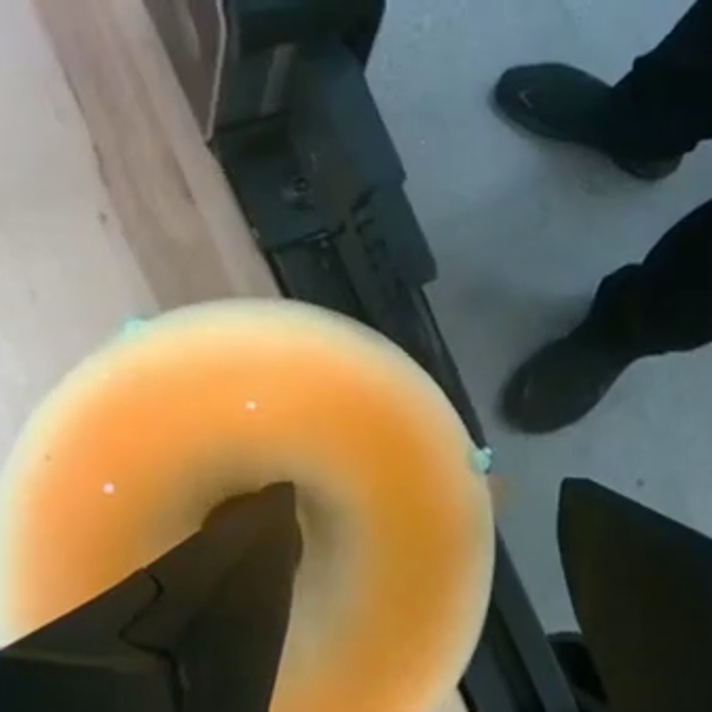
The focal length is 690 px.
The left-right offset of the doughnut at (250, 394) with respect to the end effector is 0.029 metres to the left.
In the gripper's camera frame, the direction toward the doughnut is up.
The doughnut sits 0.107 metres from the camera.
